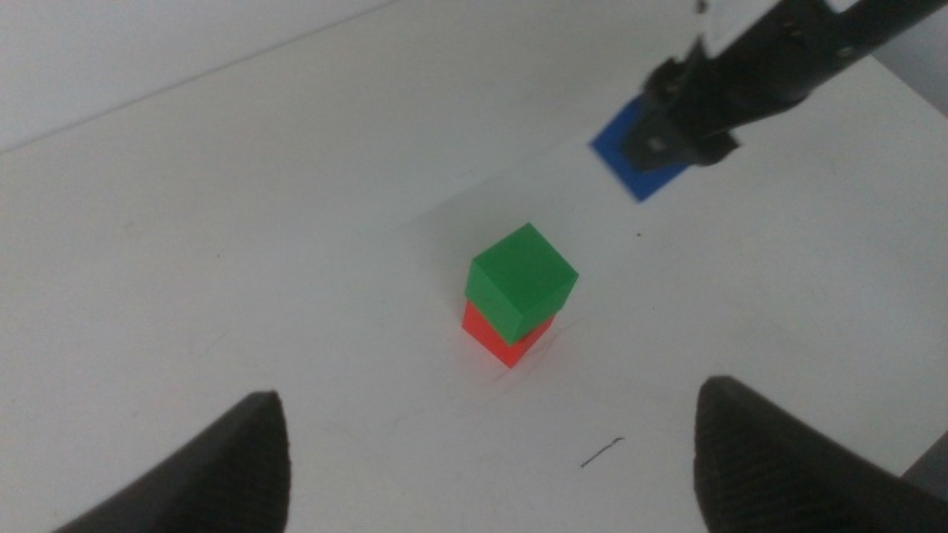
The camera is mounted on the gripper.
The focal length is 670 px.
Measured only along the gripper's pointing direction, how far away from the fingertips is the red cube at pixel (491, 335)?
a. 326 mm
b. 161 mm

a

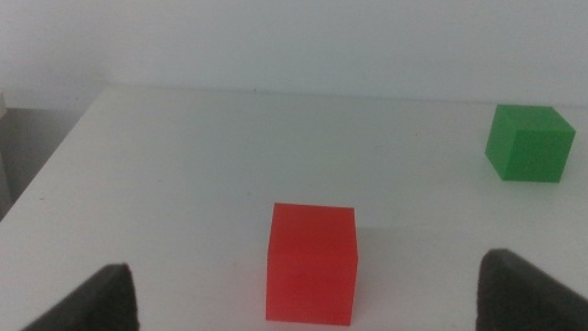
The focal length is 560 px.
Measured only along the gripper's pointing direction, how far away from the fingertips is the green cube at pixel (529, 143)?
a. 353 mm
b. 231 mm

a

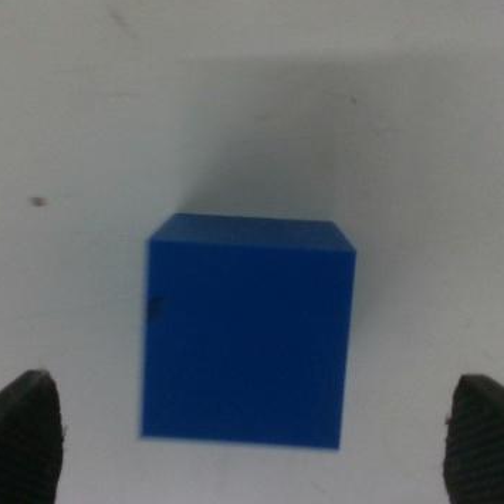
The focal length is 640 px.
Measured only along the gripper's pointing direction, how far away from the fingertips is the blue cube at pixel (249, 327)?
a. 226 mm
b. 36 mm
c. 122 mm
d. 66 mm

b

